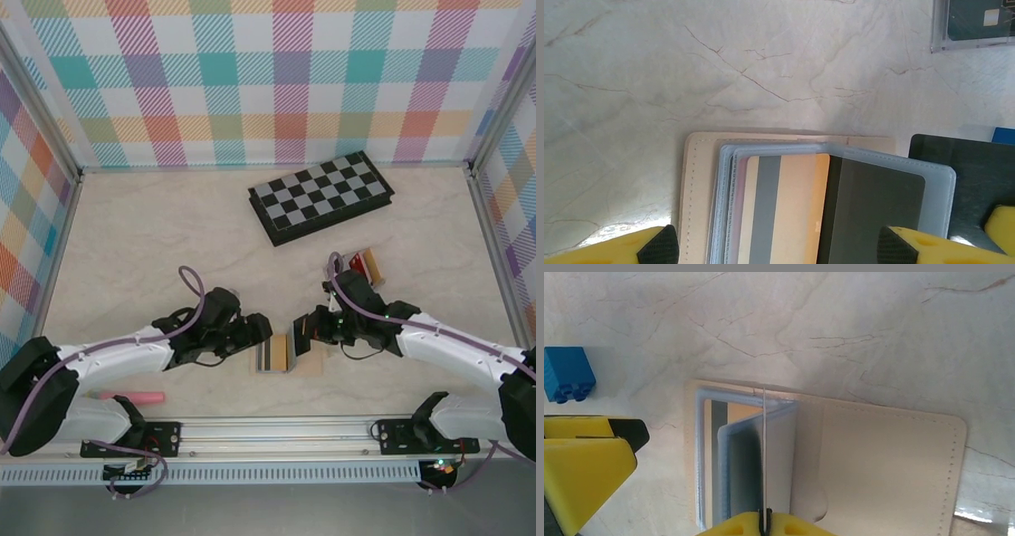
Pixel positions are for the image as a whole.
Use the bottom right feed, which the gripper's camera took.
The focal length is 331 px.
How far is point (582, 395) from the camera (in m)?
0.303
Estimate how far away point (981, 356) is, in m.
0.120
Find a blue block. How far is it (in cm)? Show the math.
Pixel: (564, 372)
Edge pixels: (556, 346), (575, 400)
Size in the image = sqrt((575 - 556)^2 + (400 - 346)^2) = 57 px
True size ≈ 4.9 cm
Distance from the camera = focal length * true size / size in the image = 331 * 4.9 / 57 = 28.5 cm
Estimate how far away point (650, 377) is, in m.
0.246
